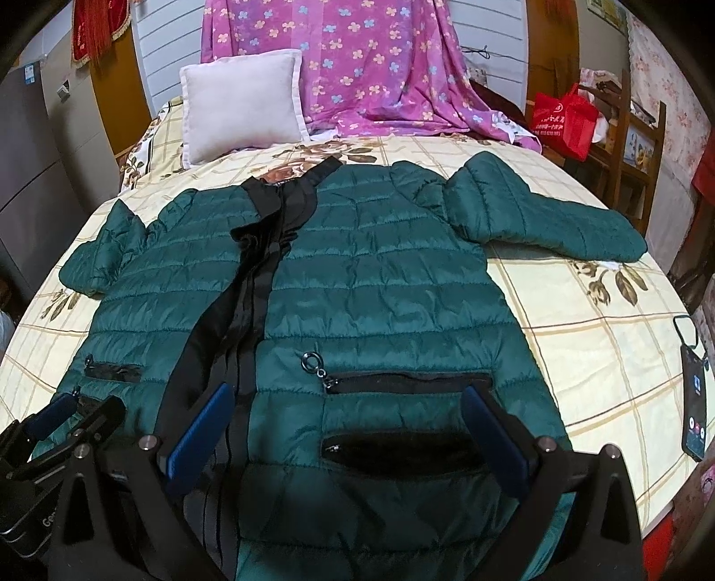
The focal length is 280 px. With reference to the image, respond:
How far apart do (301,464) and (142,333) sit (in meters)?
0.191

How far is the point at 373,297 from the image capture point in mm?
206

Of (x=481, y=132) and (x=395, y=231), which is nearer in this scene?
(x=395, y=231)

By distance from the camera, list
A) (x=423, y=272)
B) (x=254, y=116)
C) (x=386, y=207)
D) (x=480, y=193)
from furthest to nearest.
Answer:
(x=254, y=116)
(x=386, y=207)
(x=480, y=193)
(x=423, y=272)

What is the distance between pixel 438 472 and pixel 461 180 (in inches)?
11.27

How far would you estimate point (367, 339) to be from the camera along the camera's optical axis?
184 millimetres

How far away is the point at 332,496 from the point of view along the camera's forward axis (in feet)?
0.380

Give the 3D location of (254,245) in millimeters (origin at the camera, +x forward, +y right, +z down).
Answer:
(262, -92, -61)

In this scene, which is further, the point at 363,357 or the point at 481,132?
the point at 481,132

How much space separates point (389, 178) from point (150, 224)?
39.9cm

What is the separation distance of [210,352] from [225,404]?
97 millimetres

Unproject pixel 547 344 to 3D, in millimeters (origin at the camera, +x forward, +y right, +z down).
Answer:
(191, 177, 35)

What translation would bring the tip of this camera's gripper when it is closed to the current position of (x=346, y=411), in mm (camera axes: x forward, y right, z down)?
(23, -1, 26)

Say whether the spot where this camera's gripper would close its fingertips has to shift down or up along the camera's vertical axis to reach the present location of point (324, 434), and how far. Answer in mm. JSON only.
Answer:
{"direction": "down", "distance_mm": 37}

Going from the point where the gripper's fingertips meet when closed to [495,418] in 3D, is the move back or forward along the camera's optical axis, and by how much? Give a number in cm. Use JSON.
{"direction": "back", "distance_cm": 5.1}

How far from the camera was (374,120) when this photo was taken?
2.685 ft

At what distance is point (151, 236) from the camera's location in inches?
12.83

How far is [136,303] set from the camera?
0.748ft

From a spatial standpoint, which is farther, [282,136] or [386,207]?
[282,136]

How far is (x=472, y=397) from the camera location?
97mm

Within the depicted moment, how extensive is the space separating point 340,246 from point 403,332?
11.7 centimetres

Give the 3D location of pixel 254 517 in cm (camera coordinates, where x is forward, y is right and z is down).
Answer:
(10.8, -4.8, 11.3)

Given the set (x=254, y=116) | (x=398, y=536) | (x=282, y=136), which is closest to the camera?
(x=398, y=536)

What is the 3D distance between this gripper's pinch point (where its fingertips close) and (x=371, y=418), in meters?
0.037

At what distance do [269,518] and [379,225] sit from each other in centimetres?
27.1

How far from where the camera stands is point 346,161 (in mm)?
495

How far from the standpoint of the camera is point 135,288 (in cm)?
24.6
